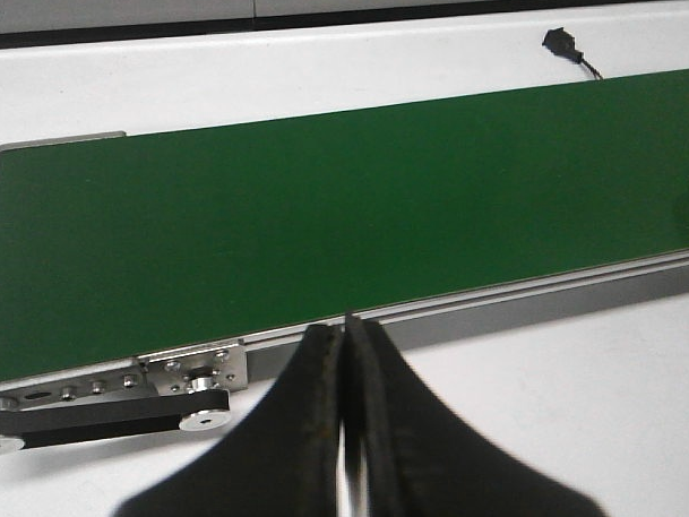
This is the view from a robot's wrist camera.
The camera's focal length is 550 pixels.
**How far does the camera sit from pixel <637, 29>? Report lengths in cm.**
57.2

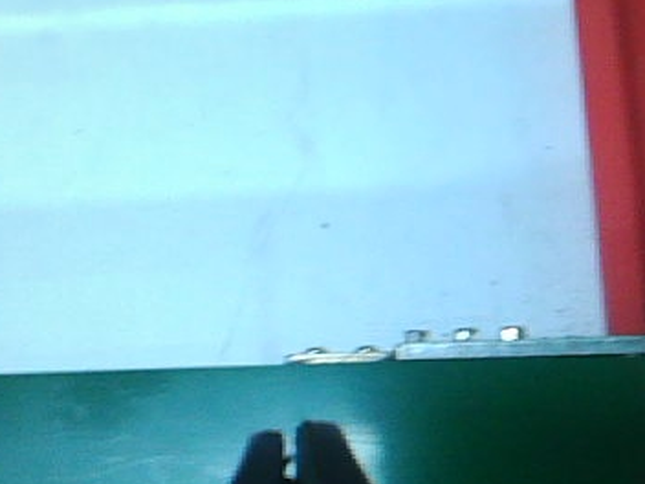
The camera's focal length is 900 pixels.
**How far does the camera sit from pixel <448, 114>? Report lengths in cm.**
34.8

